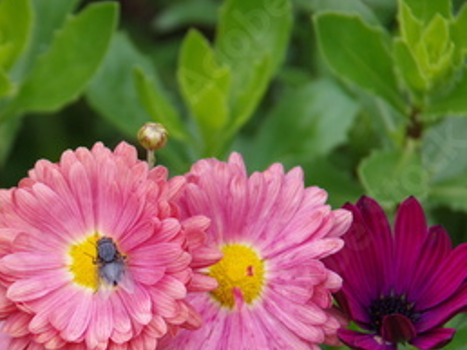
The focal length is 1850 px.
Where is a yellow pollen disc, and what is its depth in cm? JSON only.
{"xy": [238, 274], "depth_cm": 38.1}
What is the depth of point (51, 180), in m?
0.372
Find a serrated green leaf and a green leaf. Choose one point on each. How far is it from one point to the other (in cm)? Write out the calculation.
Serrated green leaf: pixel (359, 55), depth ≈ 43.8 cm
Green leaf: pixel (67, 62), depth ≈ 45.8 cm
Gap across the image ≈ 6.8 cm
Depth gap = 45.8 - 43.8 = 2.0 cm
Straight-line distance = √(gap across the image² + depth gap²) = √(6.8² + 2.0²) = 7.1 cm
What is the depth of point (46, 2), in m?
0.495
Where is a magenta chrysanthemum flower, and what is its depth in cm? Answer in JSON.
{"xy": [257, 283], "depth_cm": 38.1}
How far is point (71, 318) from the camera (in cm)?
36.8
